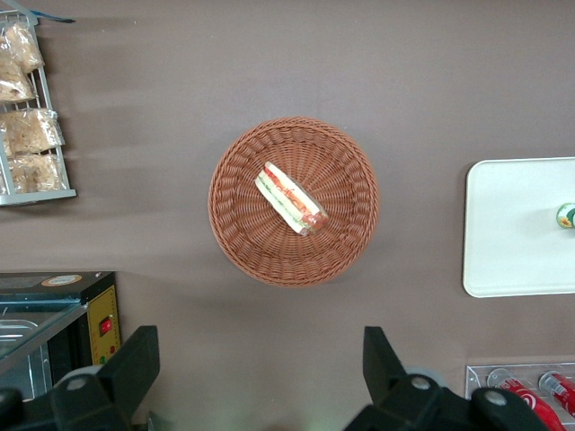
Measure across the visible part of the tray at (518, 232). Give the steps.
True size: about 25.4 cm
Edge pixels: (518, 159), (518, 294)
Apparent size = 294 - 159 = 135 px
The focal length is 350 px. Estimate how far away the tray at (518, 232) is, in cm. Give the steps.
Distance from the camera = focal length * true size / apparent size = 350 * 25.4 / 135 = 65.9 cm
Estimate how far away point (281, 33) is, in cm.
58.0
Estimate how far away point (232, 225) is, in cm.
59.3
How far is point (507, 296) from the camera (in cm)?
65.8
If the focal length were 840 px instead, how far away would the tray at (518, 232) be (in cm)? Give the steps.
Distance from the camera = focal length * true size / apparent size = 840 * 25.4 / 135 = 158.0 cm
